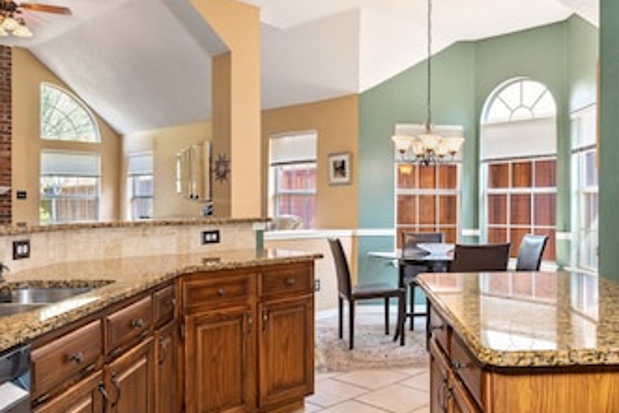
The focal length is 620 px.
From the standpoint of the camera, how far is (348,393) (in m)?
3.80

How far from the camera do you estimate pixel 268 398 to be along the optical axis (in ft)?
10.6

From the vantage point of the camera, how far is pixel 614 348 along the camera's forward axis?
119 centimetres

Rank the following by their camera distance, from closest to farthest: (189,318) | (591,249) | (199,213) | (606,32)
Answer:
(189,318), (606,32), (591,249), (199,213)

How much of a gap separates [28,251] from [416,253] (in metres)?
3.27

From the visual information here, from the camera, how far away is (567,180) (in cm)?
591

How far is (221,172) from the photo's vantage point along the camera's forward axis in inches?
200

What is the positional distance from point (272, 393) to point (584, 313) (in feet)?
6.74

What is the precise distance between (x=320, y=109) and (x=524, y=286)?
5.48 metres

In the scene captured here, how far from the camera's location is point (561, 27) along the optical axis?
607 centimetres

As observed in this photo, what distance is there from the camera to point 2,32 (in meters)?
5.80

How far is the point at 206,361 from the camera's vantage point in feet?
9.79

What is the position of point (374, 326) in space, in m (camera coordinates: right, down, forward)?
(0.64, 1.14, 5.86)

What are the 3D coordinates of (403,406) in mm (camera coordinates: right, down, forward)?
(543, 1145, 3501)

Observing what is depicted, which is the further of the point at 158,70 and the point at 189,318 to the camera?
the point at 158,70

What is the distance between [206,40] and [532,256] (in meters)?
3.24

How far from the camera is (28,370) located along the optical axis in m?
1.64

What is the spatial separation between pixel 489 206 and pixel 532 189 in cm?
61

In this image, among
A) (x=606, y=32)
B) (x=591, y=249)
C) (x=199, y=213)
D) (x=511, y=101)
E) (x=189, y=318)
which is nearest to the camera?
(x=189, y=318)

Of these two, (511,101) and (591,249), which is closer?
(591,249)

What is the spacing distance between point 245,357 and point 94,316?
122 cm

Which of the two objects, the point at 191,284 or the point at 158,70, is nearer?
the point at 191,284

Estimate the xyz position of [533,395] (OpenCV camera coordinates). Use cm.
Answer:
(47, 39, 123)
